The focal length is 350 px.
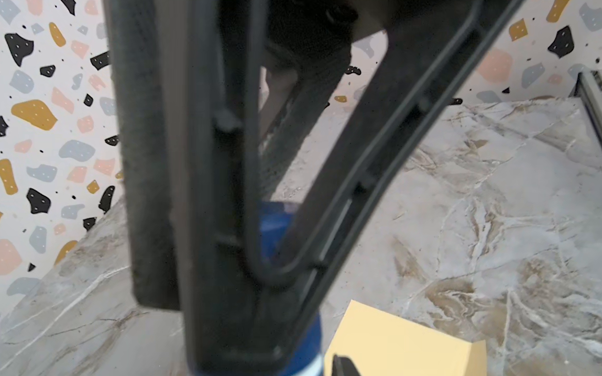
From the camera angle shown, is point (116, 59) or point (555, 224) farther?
point (555, 224)

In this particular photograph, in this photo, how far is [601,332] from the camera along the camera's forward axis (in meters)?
0.296

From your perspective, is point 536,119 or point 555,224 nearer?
point 555,224

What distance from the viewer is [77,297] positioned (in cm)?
46.0

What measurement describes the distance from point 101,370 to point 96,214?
322 millimetres

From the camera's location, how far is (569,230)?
37.0 cm

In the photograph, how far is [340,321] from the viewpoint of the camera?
0.351m

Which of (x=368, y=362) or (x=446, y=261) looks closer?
(x=368, y=362)

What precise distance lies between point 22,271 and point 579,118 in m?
0.820

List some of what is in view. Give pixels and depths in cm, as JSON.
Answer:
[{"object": "envelope", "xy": [399, 366], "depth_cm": 30.8}]

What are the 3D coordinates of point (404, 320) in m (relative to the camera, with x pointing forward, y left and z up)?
(0.337, -0.094, -0.115)

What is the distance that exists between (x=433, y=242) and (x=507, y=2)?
0.360m

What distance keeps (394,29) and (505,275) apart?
0.347 m

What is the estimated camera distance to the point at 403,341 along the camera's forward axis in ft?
1.060

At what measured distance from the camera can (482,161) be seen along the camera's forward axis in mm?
474

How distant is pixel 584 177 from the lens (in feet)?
1.363

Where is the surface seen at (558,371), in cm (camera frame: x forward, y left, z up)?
(28.2, -19.4, -12.9)

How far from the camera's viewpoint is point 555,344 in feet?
0.971
